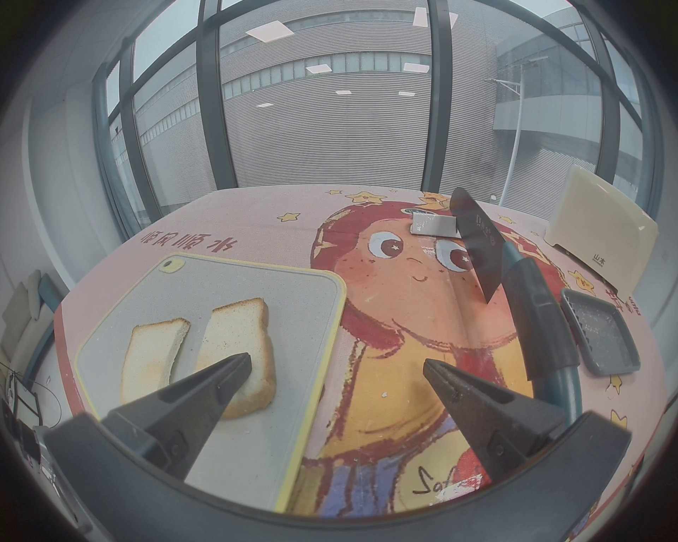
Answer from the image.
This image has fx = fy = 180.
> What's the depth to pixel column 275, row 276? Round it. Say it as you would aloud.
Sixteen centimetres
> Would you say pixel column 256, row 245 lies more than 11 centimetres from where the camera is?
Yep
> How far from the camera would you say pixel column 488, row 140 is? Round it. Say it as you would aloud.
Seventy-two centimetres
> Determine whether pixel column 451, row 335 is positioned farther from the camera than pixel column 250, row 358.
Yep
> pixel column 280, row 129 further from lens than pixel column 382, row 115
Yep
